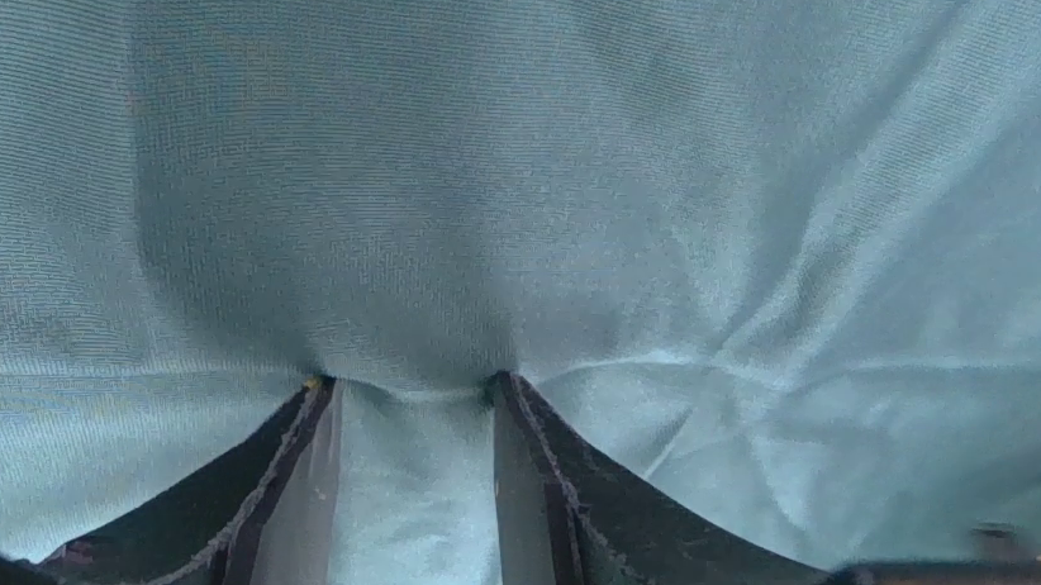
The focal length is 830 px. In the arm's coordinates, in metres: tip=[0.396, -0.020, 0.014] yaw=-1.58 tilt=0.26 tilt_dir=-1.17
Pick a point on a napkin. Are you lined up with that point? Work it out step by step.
Napkin: at (359, 108)
Spot straight below the gripper: (413, 380)
Gap right in the picture ≈ -0.008 m
Gap up in the picture ≈ 0.058 m
Picture right, in the arm's axes = (cos(yaw), sin(yaw)) = (cos(-1.58), sin(-1.58)) = (-0.009, -1.000)
Picture up, in the arm's axes = (-sin(yaw), cos(yaw)) = (1.000, -0.009)
Move = gap right × picture right + gap up × picture up = -0.008 × (-0.009, -1.000) + 0.058 × (1.000, -0.009) = (0.058, 0.007) m
Goal = tip + move = (0.396, -0.020) + (0.058, 0.007) = (0.454, -0.013) m
Distance to move = √(0.058² + 0.007²) = 0.058 m
Lined up (within 0.02 m)? 0.058 ≥ 0.02, so no
